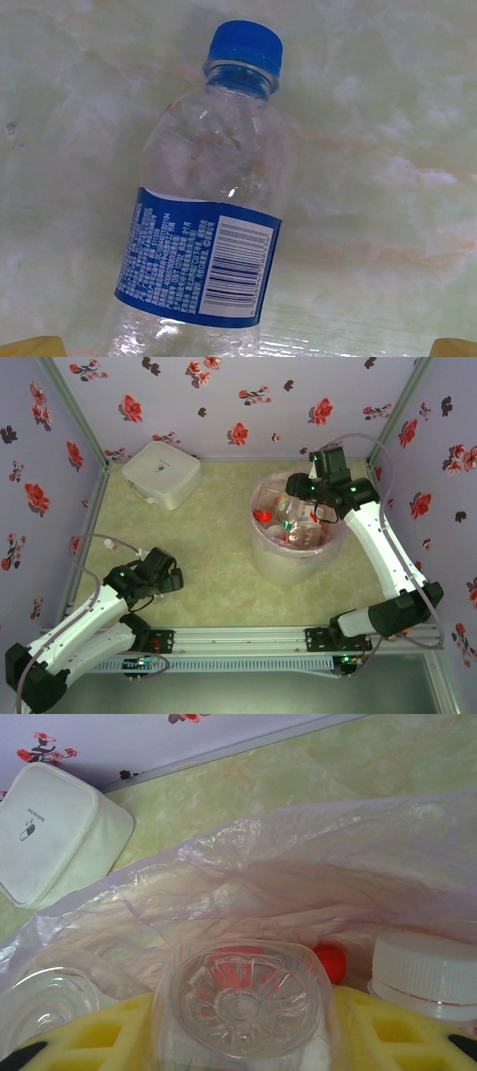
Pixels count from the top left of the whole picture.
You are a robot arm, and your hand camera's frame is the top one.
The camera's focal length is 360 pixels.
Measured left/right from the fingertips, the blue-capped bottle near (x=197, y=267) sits 1.6 centimeters left.
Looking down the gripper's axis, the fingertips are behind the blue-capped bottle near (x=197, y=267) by 2.8 centimeters.
